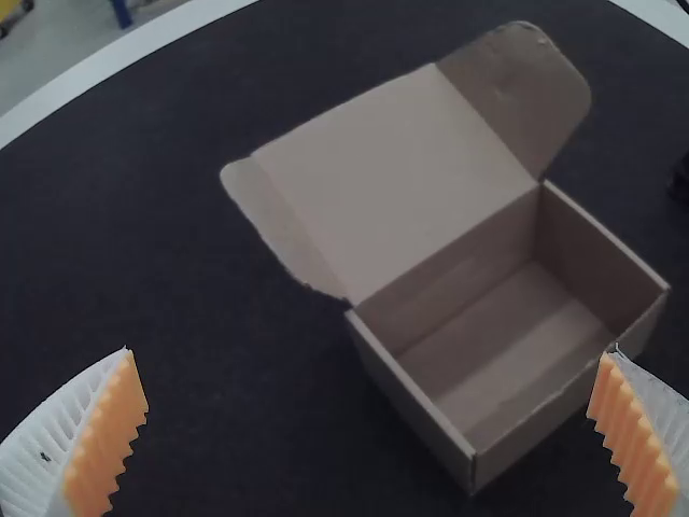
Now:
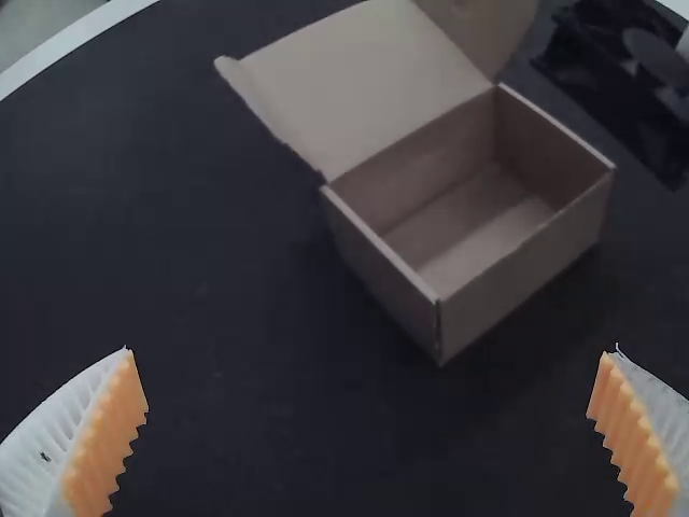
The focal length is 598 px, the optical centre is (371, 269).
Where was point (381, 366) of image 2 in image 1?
[409, 496]
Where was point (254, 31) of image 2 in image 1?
[270, 88]
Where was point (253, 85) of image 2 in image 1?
[267, 189]
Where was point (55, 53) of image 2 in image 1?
[58, 98]
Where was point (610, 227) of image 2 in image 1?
[655, 335]
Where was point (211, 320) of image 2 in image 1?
[227, 435]
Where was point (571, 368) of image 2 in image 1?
[606, 496]
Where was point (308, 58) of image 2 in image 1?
[329, 151]
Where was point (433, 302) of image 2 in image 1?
[469, 457]
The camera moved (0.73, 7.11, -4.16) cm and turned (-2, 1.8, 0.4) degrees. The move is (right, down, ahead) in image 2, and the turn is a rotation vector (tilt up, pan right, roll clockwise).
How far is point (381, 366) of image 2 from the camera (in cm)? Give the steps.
Match in image 1: (409, 496)
Lens distortion: too large to triangulate
Depth ~ 42.7 cm
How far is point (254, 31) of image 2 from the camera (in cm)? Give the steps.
Match in image 1: (270, 88)
Lens distortion: too large to triangulate
Depth ~ 71.5 cm
